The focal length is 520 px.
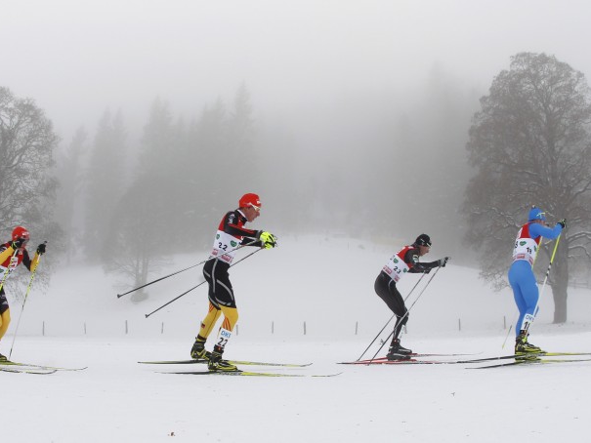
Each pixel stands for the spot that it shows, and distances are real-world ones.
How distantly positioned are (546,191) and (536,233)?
621 inches

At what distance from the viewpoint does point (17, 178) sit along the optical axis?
1042 inches

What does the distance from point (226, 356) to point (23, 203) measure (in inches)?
742

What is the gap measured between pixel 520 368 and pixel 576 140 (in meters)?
19.7

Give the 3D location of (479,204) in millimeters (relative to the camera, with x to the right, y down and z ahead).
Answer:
(8348, -774, 23901)

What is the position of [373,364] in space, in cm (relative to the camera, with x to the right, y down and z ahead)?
(135, 249, 910)

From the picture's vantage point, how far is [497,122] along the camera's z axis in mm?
24115

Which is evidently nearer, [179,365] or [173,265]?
[179,365]

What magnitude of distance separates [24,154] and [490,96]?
23.5 m

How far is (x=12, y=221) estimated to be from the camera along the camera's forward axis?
84.9 ft

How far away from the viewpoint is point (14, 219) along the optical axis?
26.0 meters

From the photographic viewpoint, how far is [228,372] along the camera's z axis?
7810 millimetres

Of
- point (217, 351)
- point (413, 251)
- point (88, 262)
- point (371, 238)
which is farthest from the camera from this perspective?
point (371, 238)

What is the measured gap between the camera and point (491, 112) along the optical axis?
25273mm

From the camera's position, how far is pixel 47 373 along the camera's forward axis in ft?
25.3

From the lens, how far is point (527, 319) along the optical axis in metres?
8.24

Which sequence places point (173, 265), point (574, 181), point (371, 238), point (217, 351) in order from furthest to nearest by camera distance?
point (371, 238), point (173, 265), point (574, 181), point (217, 351)

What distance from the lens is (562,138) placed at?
2383cm

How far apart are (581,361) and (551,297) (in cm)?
3052

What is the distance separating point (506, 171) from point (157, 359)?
18.7 metres

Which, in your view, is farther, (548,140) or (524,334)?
(548,140)

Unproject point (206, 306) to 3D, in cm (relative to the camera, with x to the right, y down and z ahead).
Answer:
(-549, 528, 3222)

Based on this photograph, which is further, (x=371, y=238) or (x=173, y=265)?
(x=371, y=238)
